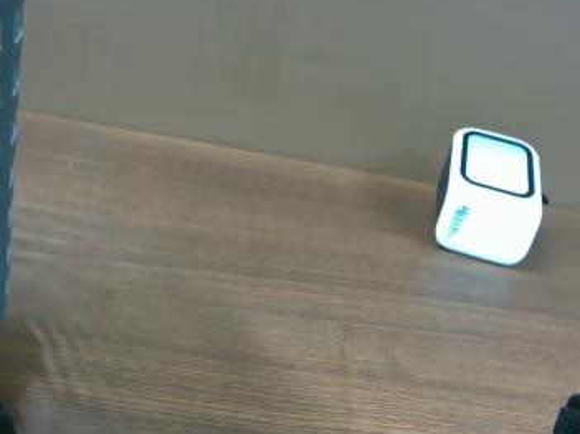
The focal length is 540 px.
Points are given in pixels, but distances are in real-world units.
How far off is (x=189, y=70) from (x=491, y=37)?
320mm

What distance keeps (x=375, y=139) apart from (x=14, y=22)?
0.455 m

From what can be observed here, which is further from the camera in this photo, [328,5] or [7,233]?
[328,5]

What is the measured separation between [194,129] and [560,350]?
433 mm

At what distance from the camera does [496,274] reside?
49.2cm

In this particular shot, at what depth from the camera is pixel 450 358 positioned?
380mm

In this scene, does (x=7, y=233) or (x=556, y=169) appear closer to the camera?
(x=7, y=233)

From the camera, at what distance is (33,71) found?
1.916 feet

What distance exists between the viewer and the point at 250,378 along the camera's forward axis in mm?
329

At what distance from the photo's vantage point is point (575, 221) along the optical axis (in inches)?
24.78

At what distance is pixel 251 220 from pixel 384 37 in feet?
0.790

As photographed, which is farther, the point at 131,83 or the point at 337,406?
the point at 131,83

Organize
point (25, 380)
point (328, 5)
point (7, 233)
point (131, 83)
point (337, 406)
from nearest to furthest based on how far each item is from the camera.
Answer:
point (7, 233), point (25, 380), point (337, 406), point (328, 5), point (131, 83)

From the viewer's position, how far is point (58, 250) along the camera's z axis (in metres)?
0.402

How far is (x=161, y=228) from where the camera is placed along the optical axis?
1.484ft

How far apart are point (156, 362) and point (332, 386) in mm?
111

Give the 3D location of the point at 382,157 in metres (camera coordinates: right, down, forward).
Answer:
(0.109, -0.069, 0.633)

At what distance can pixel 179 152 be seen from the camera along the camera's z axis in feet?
1.920

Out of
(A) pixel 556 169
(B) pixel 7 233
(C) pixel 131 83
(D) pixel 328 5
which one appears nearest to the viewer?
(B) pixel 7 233

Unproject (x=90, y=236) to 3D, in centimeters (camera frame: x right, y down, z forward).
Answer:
(-15.8, 1.6, 42.4)

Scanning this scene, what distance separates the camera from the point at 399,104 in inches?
23.60

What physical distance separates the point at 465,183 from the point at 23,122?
45.9 centimetres

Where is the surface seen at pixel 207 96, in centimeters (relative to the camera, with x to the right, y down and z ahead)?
(-9.1, -13.3, 59.8)
